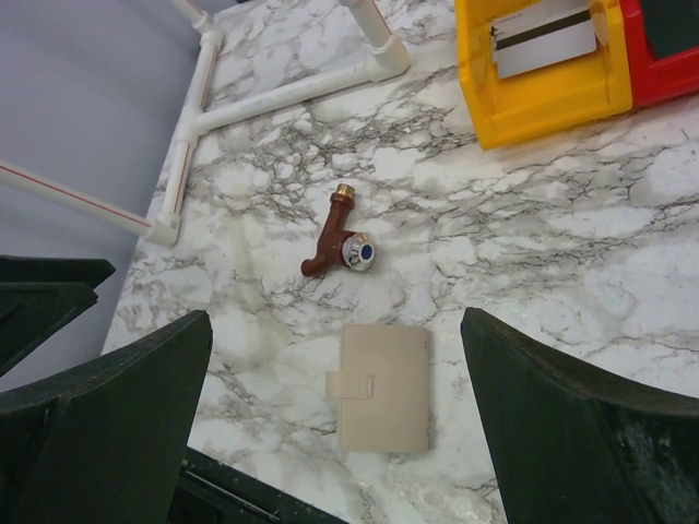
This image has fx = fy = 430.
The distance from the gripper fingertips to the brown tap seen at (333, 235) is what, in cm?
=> Roughly 30.1cm.
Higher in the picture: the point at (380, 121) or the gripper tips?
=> The point at (380, 121).
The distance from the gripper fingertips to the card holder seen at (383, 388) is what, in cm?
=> Roughly 23.1cm.
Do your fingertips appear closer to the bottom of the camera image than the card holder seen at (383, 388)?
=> No.
